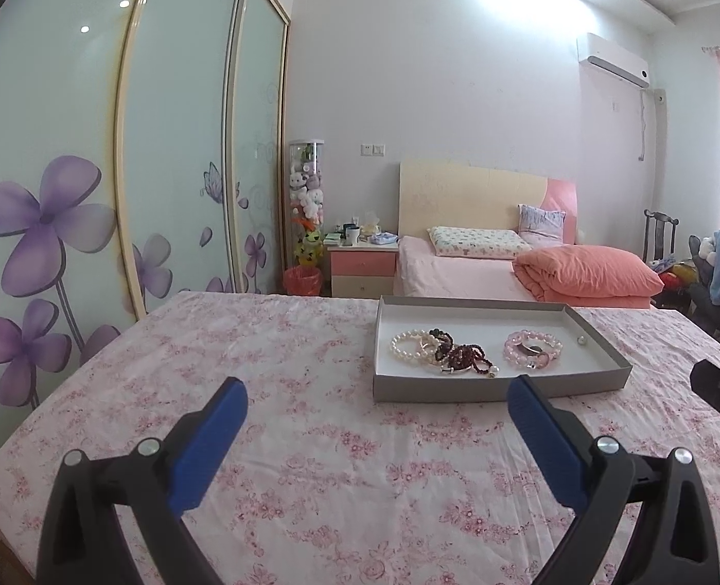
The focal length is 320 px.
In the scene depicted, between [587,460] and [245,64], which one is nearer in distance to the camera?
[587,460]

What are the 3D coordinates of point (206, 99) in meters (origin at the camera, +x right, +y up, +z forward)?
(-0.718, 0.875, 1.124)

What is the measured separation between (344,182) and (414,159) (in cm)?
54.7

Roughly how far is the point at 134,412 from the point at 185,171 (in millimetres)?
1146

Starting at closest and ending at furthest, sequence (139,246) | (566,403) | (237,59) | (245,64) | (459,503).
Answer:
(459,503), (566,403), (139,246), (237,59), (245,64)

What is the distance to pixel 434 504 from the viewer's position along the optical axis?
19.6cm

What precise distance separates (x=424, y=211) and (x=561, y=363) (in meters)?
2.012

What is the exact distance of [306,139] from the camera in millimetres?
2168

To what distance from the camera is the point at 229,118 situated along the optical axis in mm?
1329

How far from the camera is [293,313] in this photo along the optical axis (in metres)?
0.515

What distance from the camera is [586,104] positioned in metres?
1.841

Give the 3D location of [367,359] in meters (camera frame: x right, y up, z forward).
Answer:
(0.009, -0.084, 0.391)

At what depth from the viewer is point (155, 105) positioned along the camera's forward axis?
0.808 metres

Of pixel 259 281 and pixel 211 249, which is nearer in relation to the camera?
pixel 211 249

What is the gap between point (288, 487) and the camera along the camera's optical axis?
0.699 feet

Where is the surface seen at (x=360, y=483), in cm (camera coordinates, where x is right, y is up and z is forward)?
(-0.2, -15.3, 22.0)

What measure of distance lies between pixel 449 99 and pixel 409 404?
7.794 ft

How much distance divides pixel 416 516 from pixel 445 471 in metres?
0.053

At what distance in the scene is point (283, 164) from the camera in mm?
2213

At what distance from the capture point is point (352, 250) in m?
2.085

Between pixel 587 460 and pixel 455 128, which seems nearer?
pixel 587 460

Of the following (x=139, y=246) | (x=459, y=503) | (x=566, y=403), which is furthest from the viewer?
(x=139, y=246)

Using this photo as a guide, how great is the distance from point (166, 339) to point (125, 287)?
0.558 m
